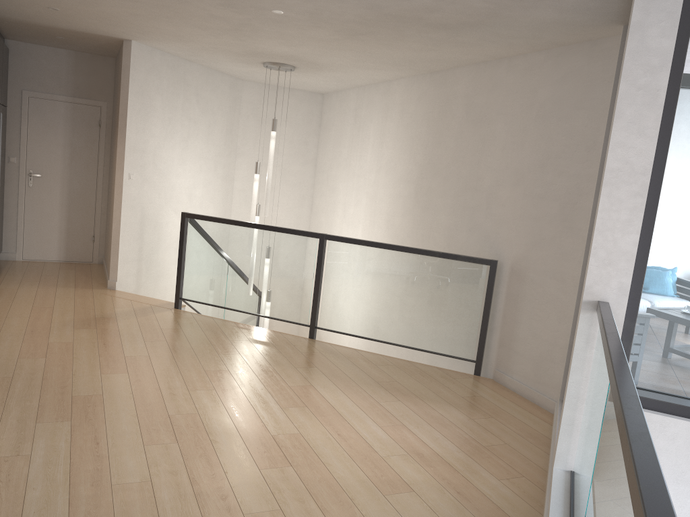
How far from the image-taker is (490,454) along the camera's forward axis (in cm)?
361

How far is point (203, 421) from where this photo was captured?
360 centimetres

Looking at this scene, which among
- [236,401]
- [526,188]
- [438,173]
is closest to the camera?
[236,401]

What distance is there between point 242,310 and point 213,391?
186cm

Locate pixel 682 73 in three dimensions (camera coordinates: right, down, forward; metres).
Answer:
(1.55, -0.85, 2.75)

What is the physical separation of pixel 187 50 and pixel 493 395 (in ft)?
15.8

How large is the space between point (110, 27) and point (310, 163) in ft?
12.4

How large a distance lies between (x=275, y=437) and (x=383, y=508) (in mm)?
870

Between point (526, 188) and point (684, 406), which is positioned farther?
point (526, 188)

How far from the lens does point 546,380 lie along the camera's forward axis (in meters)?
4.49

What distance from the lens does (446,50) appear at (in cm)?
507

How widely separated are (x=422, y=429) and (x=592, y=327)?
1.40 m

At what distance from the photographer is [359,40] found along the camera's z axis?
5092mm

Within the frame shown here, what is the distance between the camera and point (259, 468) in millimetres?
3126

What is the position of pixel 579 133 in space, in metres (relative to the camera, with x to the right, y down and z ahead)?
(1.69, -0.90, 4.31)

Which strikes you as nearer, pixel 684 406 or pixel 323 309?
pixel 684 406

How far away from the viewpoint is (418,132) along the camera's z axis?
6361 millimetres

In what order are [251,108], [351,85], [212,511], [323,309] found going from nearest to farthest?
[212,511], [323,309], [351,85], [251,108]

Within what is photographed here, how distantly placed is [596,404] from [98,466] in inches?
92.1

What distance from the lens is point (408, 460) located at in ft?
11.2

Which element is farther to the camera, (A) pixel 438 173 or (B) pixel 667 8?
(A) pixel 438 173

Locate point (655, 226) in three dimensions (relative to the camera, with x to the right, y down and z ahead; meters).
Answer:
(1.53, -0.16, 2.96)

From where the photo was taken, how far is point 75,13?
17.4ft
